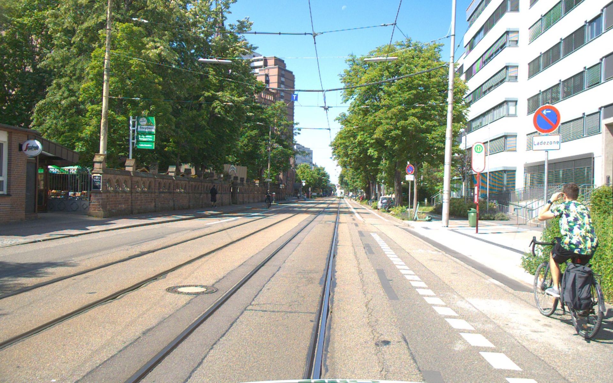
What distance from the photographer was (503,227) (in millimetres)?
23333

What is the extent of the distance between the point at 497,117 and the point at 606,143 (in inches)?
889

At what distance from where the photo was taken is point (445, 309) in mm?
6945

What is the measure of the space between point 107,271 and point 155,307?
10.6 ft

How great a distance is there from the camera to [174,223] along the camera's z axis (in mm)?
22363

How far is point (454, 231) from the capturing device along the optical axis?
20.4 metres

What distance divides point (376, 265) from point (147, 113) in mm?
21768

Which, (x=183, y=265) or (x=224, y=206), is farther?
(x=224, y=206)

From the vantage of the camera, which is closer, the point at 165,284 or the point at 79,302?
the point at 79,302

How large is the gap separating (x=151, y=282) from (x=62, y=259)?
3436mm

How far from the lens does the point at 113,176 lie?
25.5 metres

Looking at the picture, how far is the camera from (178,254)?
1195 cm

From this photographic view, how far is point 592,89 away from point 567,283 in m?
33.5

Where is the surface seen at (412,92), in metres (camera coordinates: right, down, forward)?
(6.62, -6.05, 33.90)

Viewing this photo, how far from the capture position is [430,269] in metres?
10.6

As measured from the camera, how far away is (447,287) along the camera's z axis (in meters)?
8.67

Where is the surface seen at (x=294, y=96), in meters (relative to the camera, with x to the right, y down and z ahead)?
(-0.84, -4.36, 25.79)

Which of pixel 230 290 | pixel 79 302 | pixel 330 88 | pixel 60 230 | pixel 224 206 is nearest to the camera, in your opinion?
pixel 79 302

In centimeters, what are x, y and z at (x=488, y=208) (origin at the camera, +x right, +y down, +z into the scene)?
(1181, 127, 3442)

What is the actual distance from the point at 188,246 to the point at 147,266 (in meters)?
3.69

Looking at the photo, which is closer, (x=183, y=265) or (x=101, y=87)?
(x=183, y=265)

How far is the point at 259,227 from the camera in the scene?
68.4 feet

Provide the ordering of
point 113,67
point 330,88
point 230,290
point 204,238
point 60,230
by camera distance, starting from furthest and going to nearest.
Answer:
point 113,67 > point 330,88 > point 60,230 > point 204,238 > point 230,290
